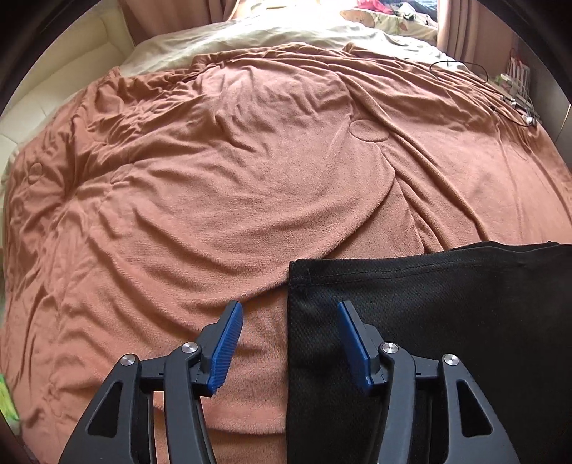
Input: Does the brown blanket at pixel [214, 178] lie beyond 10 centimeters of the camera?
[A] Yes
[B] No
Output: A
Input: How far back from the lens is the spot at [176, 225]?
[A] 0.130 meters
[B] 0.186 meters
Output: B
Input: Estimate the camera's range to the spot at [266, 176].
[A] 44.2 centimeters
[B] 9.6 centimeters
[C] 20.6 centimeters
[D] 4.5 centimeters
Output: C
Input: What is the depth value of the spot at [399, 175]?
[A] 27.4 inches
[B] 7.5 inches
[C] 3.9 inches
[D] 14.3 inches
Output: B
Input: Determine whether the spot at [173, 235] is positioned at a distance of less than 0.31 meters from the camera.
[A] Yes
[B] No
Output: A
